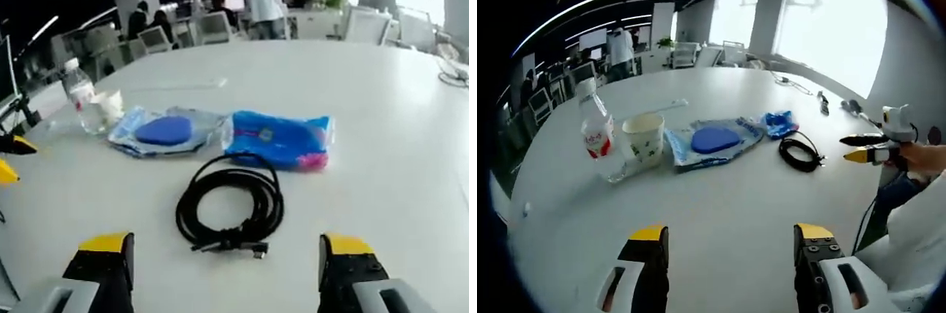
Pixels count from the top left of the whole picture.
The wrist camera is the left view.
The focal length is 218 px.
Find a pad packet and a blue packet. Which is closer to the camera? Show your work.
Pad packet: at (161, 131), depth ≈ 36.1 cm
Blue packet: at (279, 139), depth ≈ 28.2 cm
Depths: 28.2 < 36.1
Closer to the camera: blue packet
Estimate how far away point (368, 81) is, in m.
0.424
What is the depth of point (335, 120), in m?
0.321
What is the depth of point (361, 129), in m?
0.289
